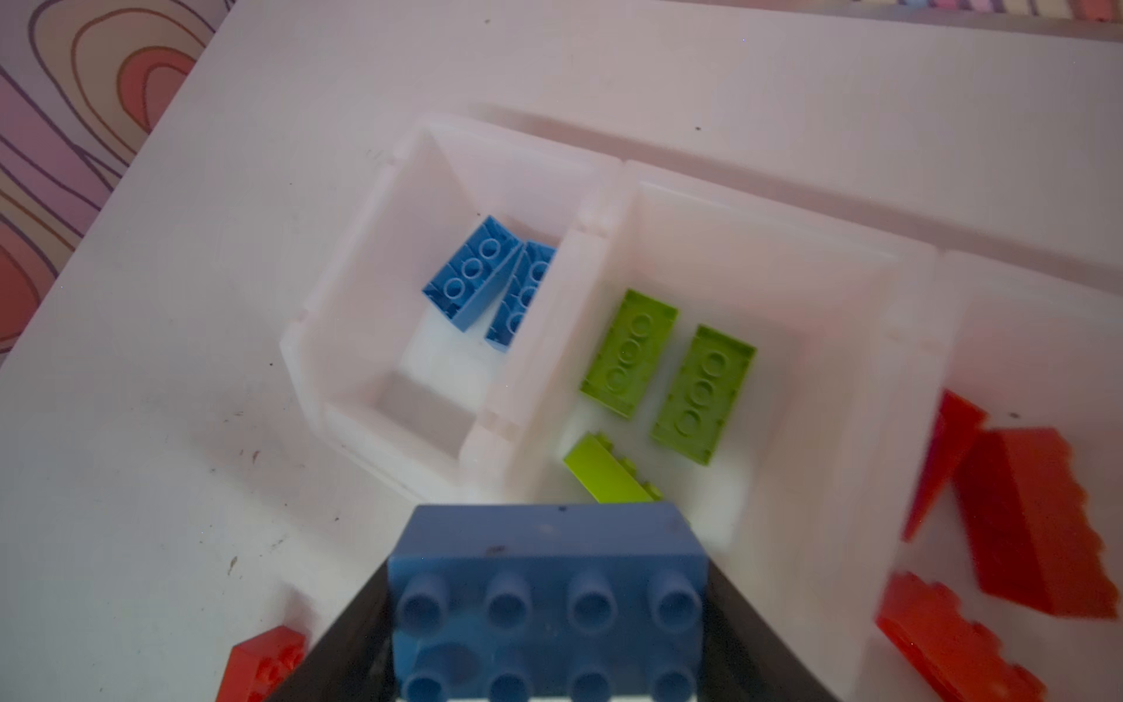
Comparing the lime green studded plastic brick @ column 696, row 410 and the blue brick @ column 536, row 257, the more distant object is the blue brick.
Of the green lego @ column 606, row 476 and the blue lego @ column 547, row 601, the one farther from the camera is the green lego.
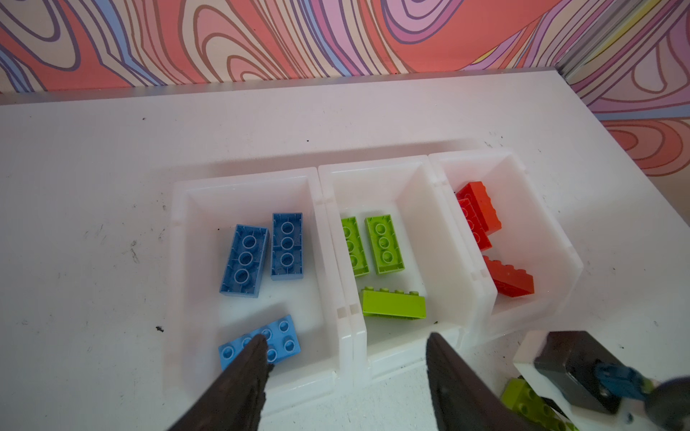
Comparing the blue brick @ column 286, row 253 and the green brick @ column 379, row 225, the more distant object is the green brick.
